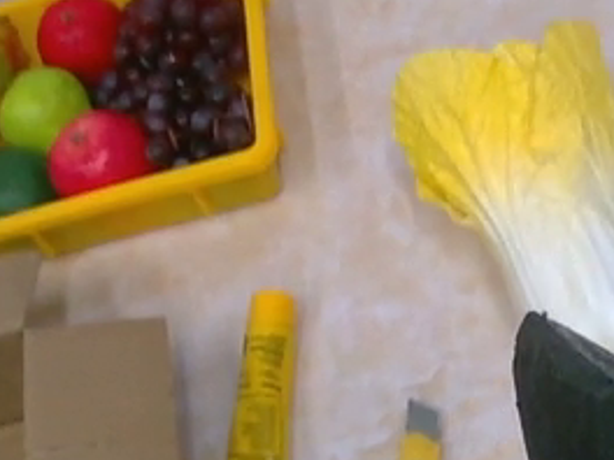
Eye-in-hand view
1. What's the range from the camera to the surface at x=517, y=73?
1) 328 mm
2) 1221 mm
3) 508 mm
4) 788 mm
3)
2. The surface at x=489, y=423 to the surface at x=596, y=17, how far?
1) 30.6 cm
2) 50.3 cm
1)
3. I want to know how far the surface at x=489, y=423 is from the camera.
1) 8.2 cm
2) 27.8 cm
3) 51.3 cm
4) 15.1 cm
3)
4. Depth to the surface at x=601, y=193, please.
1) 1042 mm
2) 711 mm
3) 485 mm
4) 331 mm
3)
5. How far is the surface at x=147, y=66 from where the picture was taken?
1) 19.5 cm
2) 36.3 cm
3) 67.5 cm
3)
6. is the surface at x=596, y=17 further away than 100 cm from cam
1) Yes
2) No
2)
